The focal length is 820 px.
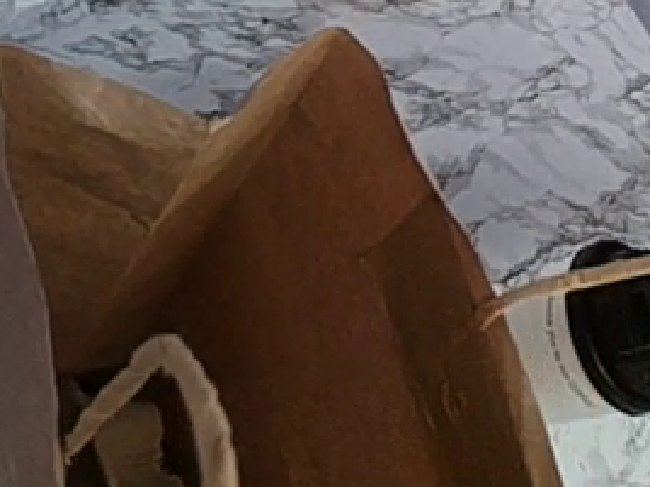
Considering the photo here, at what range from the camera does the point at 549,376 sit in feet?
1.265

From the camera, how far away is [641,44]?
35.92 inches

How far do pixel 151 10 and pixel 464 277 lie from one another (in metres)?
0.460

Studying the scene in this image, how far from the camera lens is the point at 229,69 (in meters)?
0.619

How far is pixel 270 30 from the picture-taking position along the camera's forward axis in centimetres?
65.9

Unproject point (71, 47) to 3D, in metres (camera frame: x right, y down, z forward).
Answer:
(-0.184, -0.142, 0.565)

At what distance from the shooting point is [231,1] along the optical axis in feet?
2.151

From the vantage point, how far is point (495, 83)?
0.752 m

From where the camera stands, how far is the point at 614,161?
2.554ft

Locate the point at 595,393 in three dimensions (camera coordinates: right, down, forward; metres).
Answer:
(0.128, 0.072, 0.371)

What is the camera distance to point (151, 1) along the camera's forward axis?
2.029 feet

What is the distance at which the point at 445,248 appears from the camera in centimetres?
23.7

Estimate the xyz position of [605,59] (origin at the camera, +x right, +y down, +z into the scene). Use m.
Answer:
(0.313, -0.195, 0.858)
